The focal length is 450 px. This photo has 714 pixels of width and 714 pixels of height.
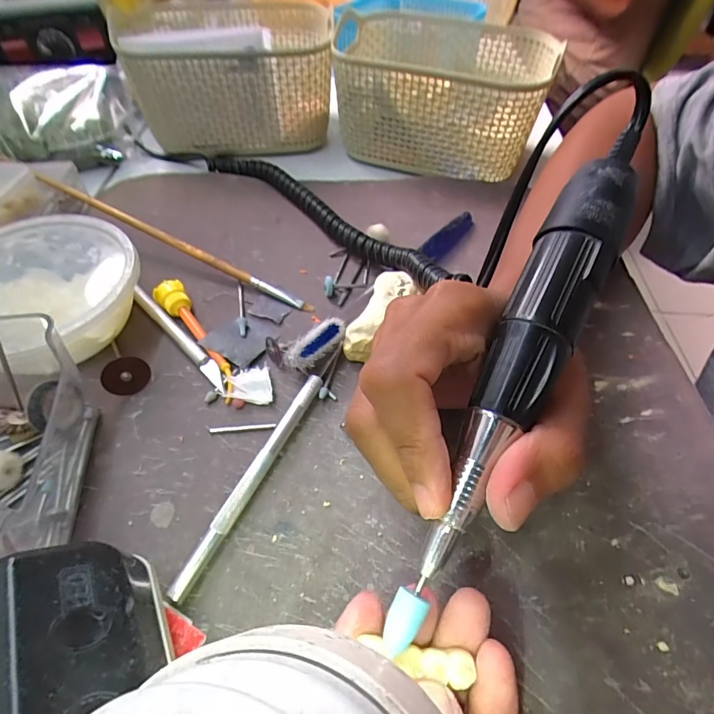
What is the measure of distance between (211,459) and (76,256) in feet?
0.45

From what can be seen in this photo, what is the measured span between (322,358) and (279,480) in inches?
2.61

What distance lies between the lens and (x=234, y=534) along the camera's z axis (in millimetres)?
194

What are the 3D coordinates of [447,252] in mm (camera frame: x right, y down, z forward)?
(63, -73, 311)

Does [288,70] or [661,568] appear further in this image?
[288,70]

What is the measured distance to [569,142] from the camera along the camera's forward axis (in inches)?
12.63

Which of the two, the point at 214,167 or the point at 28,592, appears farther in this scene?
the point at 214,167

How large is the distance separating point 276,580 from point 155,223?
27.3 cm

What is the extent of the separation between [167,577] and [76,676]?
70 millimetres

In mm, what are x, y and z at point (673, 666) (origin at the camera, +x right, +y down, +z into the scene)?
(119, 116, 167)

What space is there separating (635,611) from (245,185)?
1.193 ft

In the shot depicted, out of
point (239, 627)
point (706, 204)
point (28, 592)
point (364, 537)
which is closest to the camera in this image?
point (28, 592)

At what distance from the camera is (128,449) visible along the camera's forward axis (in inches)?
8.57

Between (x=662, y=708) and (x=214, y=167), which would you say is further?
(x=214, y=167)

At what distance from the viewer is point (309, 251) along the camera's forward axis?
1.028ft

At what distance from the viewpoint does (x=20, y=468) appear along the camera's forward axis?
0.20 m

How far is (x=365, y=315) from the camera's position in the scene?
242 millimetres

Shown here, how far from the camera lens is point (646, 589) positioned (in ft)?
0.60

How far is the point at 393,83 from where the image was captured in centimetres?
32.3

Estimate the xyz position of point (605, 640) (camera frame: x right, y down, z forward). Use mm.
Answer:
(96, 110, 172)

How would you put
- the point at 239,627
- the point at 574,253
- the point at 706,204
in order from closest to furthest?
1. the point at 574,253
2. the point at 239,627
3. the point at 706,204

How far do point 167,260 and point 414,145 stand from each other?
210 mm

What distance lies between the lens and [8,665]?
108 mm
